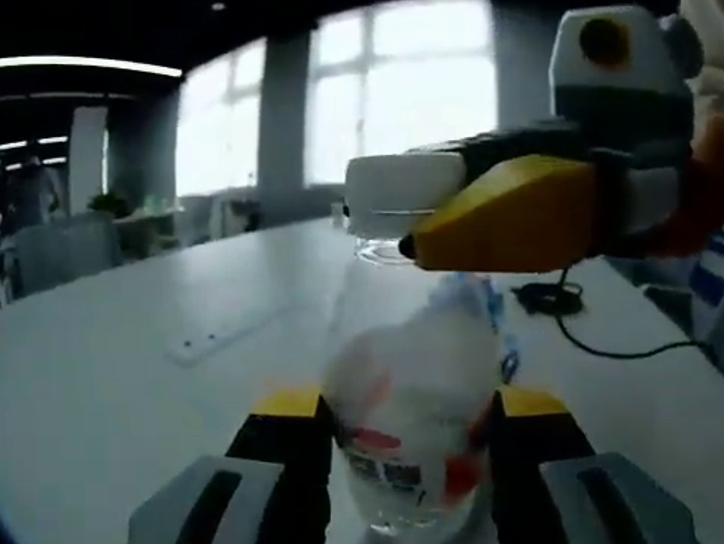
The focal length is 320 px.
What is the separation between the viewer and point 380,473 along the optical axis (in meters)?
0.090

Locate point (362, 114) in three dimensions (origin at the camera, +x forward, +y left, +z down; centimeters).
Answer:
(253.0, 2.1, -137.5)

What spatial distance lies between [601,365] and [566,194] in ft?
0.990

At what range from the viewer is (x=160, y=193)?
3.913 m

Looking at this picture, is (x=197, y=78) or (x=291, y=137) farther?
(x=197, y=78)

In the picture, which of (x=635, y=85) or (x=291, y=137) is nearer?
(x=635, y=85)

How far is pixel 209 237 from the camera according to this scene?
2.767 meters

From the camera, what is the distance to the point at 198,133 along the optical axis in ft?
11.287

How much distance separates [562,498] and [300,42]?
139.29 inches

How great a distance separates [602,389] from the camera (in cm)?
21.5

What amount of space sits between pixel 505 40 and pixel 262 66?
8.177ft

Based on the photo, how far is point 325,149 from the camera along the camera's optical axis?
277.4cm

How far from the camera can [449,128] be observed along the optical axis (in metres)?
2.259

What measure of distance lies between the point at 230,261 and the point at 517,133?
0.715 metres

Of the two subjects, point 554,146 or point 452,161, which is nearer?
point 452,161

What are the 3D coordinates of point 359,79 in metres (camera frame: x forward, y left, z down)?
(2.454, 0.063, -1.704)

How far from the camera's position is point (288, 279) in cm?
57.9

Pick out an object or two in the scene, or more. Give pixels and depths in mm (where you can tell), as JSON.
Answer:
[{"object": "black cable", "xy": [595, 350]}, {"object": "white table", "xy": [73, 409]}, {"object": "clear plastic bottle", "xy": [408, 371]}, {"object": "white power strip", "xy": [213, 336], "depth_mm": 353}]
